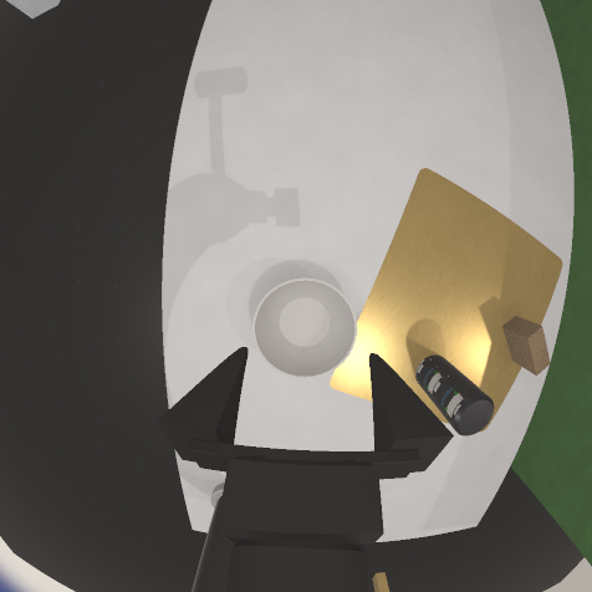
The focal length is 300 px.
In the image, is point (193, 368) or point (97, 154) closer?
point (193, 368)

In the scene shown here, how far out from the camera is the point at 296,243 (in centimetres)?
36.9

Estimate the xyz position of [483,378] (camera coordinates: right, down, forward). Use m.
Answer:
(0.294, 0.130, 0.395)

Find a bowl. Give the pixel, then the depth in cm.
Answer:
(305,328), 38.3 cm

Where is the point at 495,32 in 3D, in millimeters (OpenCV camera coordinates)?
(338, -466, 292)

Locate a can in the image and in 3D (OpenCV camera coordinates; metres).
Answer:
(454, 396), at (0.172, 0.109, 0.283)

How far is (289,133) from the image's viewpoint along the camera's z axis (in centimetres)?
34.5

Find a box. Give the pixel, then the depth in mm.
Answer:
[526, 345], 325 mm

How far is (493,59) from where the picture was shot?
305mm

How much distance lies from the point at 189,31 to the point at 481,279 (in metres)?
1.456

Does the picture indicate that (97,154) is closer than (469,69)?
No

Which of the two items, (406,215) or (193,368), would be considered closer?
(406,215)

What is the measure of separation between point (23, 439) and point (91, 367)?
3.783ft

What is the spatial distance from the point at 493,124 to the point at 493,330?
31.5 centimetres

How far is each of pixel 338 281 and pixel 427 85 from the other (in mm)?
316

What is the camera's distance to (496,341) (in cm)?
38.4

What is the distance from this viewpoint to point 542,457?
1.776 ft

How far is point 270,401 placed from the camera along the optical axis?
0.406m

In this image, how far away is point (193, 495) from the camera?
447mm

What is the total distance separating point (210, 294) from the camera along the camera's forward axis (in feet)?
1.254
